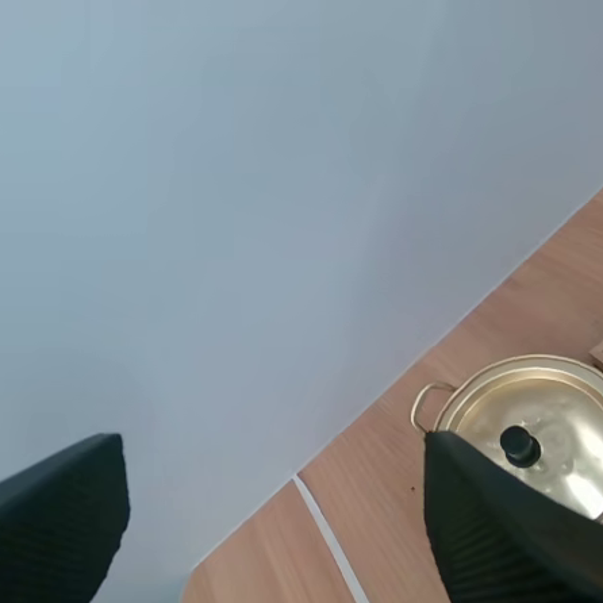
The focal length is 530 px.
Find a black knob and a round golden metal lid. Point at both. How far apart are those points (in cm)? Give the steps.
Black knob: at (519, 445), depth ≈ 39.3 cm
Round golden metal lid: at (568, 426), depth ≈ 40.4 cm
Difference across the image ≈ 4.4 cm
Depth difference = 40.4 - 39.3 = 1.1 cm
Total distance = √(difference across the image² + depth difference²) = √(4.4² + 1.1²) = 4.5 cm
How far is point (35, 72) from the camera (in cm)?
30.8
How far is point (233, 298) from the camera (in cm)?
45.5
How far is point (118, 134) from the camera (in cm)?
34.5
